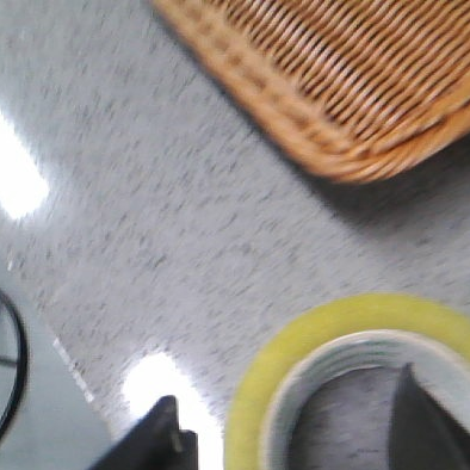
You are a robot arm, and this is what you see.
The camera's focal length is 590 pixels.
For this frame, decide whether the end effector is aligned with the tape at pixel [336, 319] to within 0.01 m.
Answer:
no
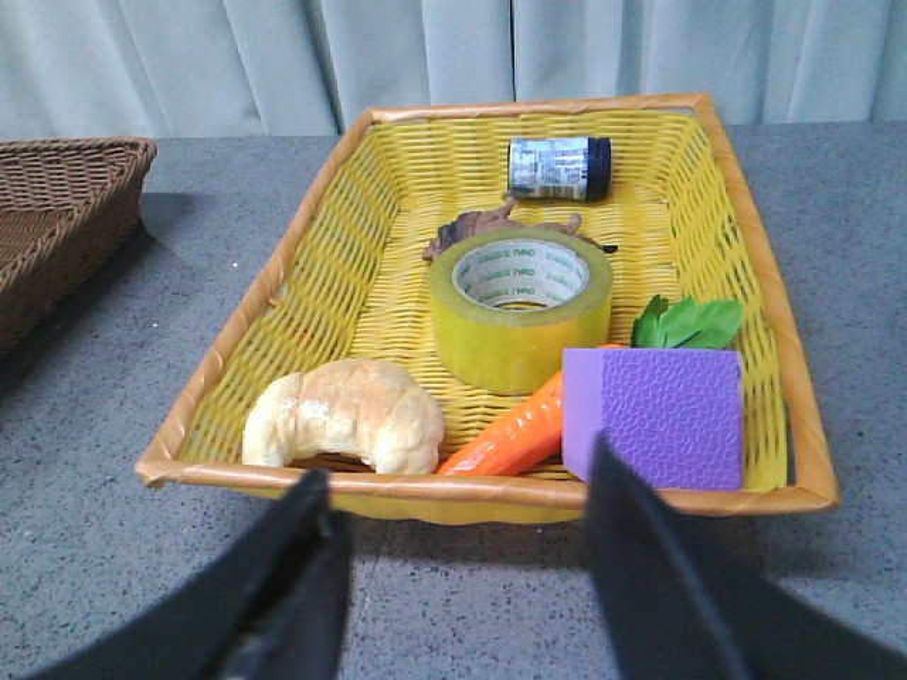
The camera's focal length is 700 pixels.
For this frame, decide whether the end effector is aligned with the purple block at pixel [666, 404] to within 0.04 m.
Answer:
no
